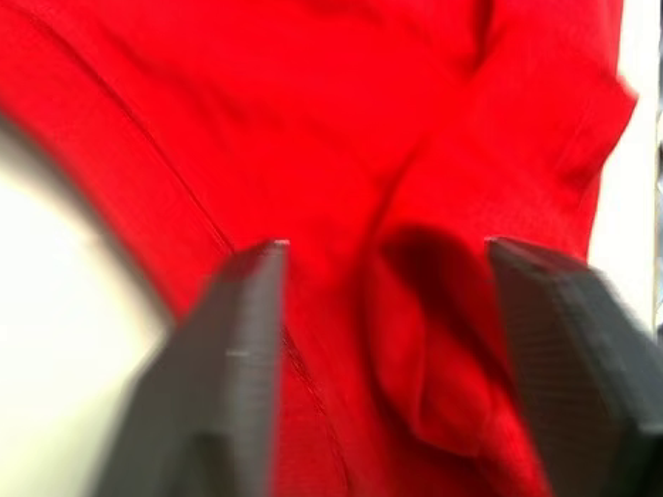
Find the depth of the spot at x=77, y=144. Round it.
0.10 m
closest to cam between the spot at x=401, y=306 and the spot at x=554, y=111?
The spot at x=401, y=306
In terms of distance from the camera, by what margin does the spot at x=514, y=219 exceed the spot at x=554, y=352? Round it.
0.05 m
How far away does the spot at x=75, y=165 sit from the point where this was shot? Round it.
0.10 m
Is the spot at x=330, y=351 at less than 0.05 m from the camera? Return a boolean.
False
How far do you reckon the spot at x=77, y=144 is from the spot at x=554, y=352? Round it.
0.08 m
Distance, the spot at x=401, y=306 to the spot at x=75, y=165? Round it.
0.07 m
